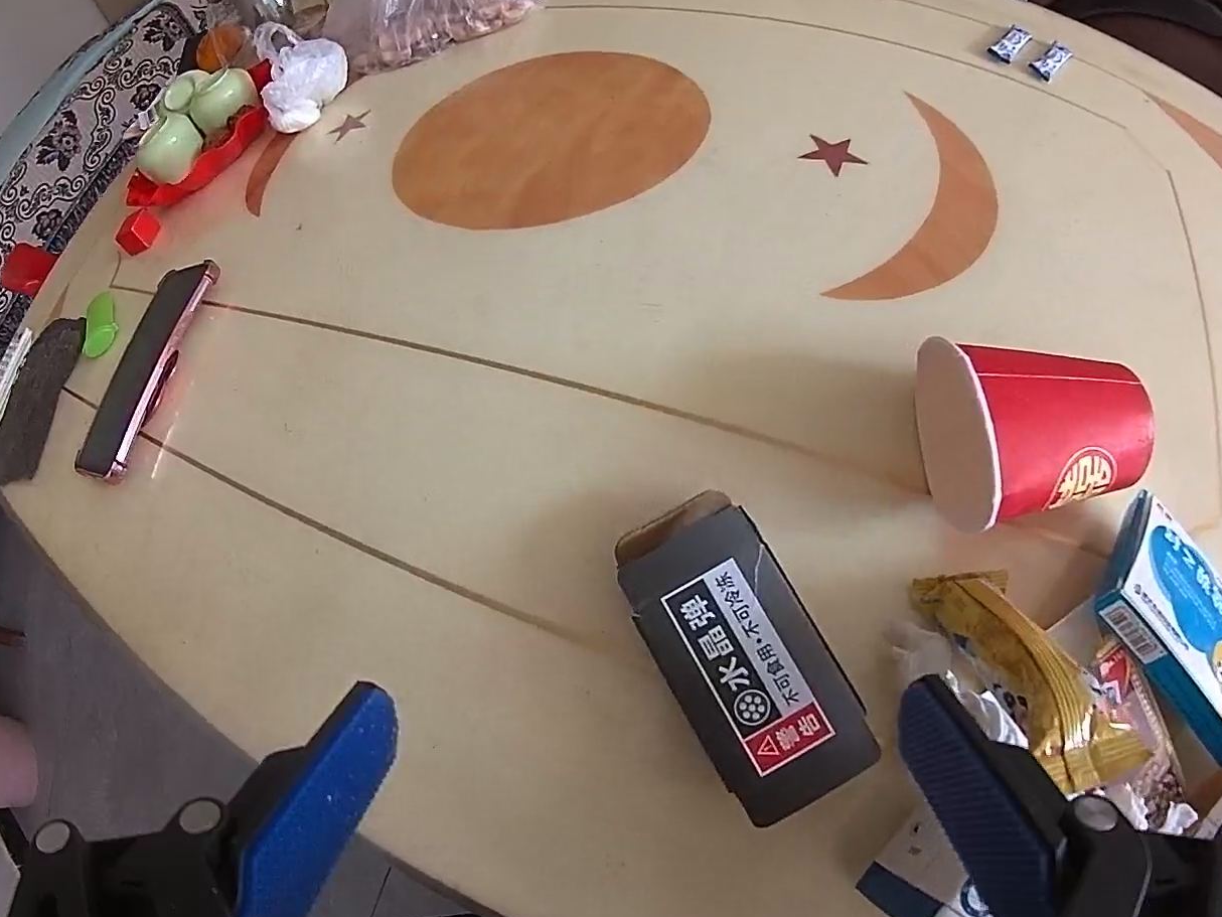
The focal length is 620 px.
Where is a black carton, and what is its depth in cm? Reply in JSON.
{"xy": [745, 669], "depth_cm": 19.2}
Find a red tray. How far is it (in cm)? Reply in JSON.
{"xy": [204, 168], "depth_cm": 36.0}
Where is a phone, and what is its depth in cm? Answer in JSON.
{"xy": [146, 364], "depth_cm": 29.5}
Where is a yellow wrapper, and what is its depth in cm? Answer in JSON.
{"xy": [1029, 672], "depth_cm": 14.4}
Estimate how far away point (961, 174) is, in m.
0.281
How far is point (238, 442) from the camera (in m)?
0.281
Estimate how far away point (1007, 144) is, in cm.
28.7
